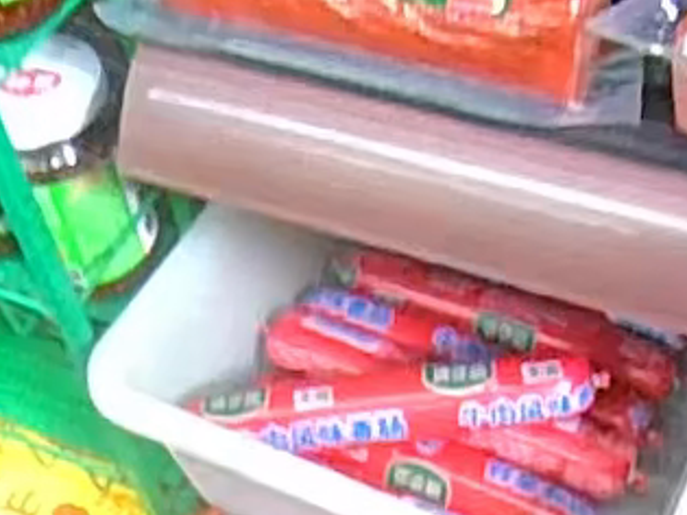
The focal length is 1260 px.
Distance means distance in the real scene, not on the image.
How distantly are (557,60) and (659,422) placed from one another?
23.9 cm

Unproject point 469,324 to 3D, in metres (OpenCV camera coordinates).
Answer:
(0.060, 0.032, 0.603)

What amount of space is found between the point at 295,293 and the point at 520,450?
0.147m

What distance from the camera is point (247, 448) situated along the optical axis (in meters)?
0.523

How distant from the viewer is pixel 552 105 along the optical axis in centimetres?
39.0

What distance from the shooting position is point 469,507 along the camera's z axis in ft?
1.782

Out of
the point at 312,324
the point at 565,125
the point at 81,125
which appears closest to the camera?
the point at 565,125

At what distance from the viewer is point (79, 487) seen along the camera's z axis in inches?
29.18

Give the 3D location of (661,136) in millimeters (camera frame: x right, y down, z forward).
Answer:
(95, -36, 383)

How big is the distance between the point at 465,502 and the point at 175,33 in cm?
24.0

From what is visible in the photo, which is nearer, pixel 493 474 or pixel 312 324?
pixel 493 474

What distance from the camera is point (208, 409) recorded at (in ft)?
1.771

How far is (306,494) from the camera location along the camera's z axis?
51.7 cm

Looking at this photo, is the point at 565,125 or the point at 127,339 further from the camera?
the point at 127,339

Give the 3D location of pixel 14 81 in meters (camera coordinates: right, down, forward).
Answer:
(-0.136, -0.072, 0.519)

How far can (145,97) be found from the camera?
1.513 ft

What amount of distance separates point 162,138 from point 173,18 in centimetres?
5.0

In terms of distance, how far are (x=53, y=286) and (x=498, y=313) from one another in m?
0.213

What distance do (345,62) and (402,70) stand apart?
2.0 cm

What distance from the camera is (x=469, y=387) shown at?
0.529 m

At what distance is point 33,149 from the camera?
513mm

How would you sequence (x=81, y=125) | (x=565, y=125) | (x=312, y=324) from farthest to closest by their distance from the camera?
(x=312, y=324), (x=81, y=125), (x=565, y=125)

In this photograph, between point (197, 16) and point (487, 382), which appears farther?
point (487, 382)
